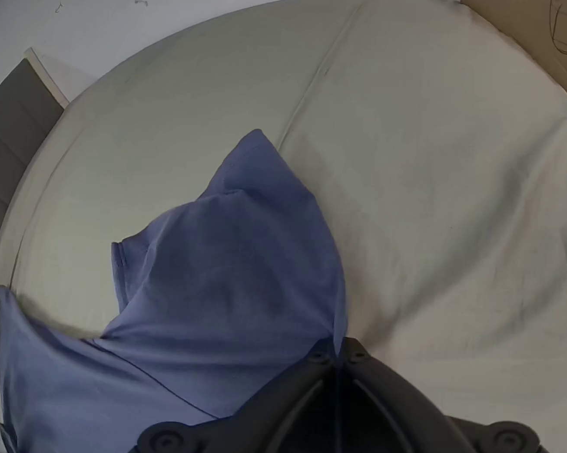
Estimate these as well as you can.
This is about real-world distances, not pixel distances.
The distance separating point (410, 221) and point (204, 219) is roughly 12.7 cm.
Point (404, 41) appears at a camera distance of 24.0 cm.
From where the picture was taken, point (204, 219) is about 15.7 cm away.
